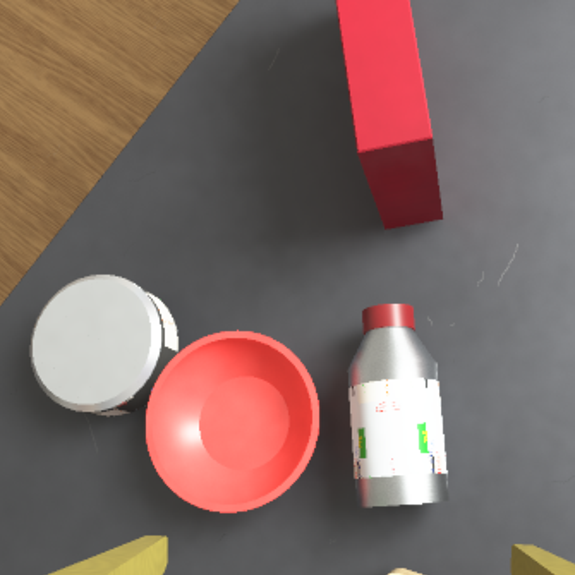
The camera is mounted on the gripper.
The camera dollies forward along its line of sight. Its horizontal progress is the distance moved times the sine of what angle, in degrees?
21
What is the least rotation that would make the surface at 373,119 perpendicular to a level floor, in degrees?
90
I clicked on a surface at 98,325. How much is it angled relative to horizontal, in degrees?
0
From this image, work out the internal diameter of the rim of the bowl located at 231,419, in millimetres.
96
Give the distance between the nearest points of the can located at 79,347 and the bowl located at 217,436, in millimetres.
6
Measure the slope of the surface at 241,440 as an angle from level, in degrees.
0
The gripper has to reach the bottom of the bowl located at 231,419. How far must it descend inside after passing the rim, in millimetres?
24
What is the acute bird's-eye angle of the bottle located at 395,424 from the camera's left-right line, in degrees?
87
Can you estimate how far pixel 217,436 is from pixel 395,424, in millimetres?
122
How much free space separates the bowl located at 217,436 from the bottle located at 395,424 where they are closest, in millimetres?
18
